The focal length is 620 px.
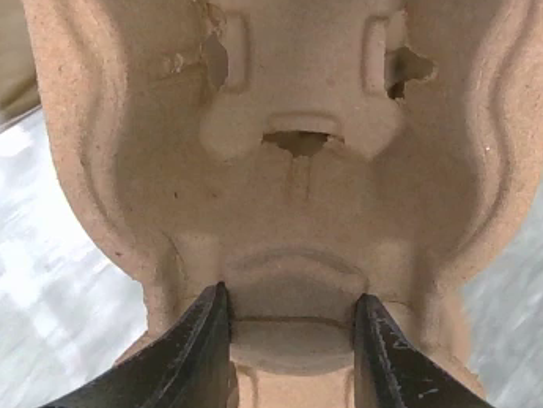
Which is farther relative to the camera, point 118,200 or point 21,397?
point 21,397

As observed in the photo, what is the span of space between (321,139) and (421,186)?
34 millimetres

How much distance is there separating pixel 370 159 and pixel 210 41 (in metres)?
0.053

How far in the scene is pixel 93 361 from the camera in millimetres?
282

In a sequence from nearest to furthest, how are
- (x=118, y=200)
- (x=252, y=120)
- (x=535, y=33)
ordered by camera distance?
(x=535, y=33) → (x=118, y=200) → (x=252, y=120)

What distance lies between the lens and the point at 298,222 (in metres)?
0.156

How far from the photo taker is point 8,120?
23.9 centimetres

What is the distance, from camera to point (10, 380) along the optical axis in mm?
283

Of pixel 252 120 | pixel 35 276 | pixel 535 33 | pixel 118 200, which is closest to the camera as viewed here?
pixel 535 33

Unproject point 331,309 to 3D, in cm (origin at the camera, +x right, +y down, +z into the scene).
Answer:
(1.5, 2.6, 15.0)

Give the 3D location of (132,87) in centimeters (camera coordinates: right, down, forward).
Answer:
(-3.0, -2.5, 13.9)

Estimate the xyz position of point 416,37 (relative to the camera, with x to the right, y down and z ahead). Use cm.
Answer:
(3.6, -4.1, 15.1)

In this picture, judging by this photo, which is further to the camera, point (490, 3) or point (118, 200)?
point (118, 200)

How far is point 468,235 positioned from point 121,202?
0.260ft

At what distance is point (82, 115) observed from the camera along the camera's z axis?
13.5 cm

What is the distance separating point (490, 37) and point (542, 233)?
0.599ft

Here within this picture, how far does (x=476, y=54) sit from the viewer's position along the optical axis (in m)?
0.125

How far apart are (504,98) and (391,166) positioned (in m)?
0.045

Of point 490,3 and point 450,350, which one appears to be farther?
point 450,350

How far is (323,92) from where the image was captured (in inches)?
6.59

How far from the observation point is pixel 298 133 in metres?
0.172

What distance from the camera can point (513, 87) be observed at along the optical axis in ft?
0.400

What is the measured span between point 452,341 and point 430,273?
26 mm
